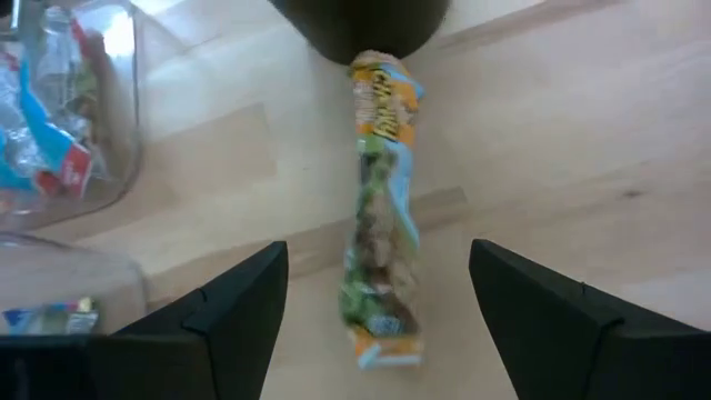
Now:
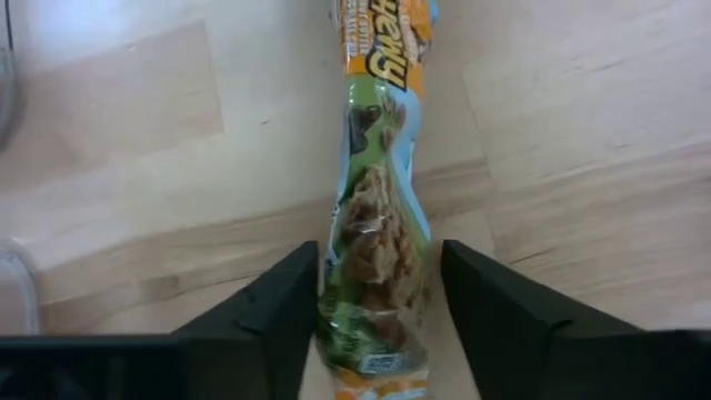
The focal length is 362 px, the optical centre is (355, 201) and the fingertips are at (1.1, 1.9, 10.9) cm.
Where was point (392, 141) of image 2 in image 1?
[388, 174]
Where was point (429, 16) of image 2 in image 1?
[415, 94]
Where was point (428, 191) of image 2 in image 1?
[421, 211]
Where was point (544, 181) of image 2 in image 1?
[504, 201]
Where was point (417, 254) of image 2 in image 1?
[408, 247]
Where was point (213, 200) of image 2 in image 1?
[269, 223]
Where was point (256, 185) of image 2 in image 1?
[299, 211]
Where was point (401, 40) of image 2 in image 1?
[394, 111]
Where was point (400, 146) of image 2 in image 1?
[395, 178]
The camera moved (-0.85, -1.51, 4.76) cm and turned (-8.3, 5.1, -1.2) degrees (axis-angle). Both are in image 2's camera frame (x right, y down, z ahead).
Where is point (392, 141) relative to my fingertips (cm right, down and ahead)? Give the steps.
Same point in image 1: (388, 174)
Lens distortion: small
Corrected for the turn = (388, 174) rotated by (8.3, -5.1, 1.2) degrees = (357, 121)
Shift in x = 357 - 392 = -35 px
Pixels from centre = 357 - 355 = 2 px
Depth = (focal length * move right - pixels from centre * move ahead) / shift = (362 * (-0.85) - 2 * 4.76) / (-35) = (-307.7 - 9.52) / (-35) = -317.22 / (-35) = 9.1 cm
Right of the camera = (x - centre x) * depth / focal length = (392 - 355) * 9.1 / 362 = 0.9 cm
Down from the camera = (y - centre y) * depth / focal length = (141 - 201) * 9.1 / 362 = -1.5 cm
From the fingertips = (right, down, depth) - fingertips = (0.9, -1.5, 9.1) - (1.1, 1.9, 10.9) = (-0.2, -3.4, -1.8) cm
Between the fingers? no
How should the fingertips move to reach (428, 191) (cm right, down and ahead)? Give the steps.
Same point in image 1: (421, 211)
Lens distortion: small
Corrected for the turn = (421, 211) rotated by (8.3, -5.1, 1.2) degrees = (389, 160)
Shift in x = 389 - 428 = -39 px
Pixels from centre = 389 - 355 = 34 px
Depth = (focal length * move right - pixels from centre * move ahead) / shift = (362 * (-0.85) - 34 * 4.76) / (-39) = (-307.7 - 161.84) / (-39) = -469.54 / (-39) = 12.0 cm
Right of the camera = (x - centre x) * depth / focal length = (428 - 355) * 12.0 / 362 = 2.4 cm
Down from the camera = (y - centre y) * depth / focal length = (191 - 201) * 12.0 / 362 = -0.3 cm
From the fingertips = (right, down, depth) - fingertips = (2.4, -0.3, 12.0) - (1.1, 1.9, 10.9) = (1.3, -2.2, 1.1) cm
Between the fingers? no
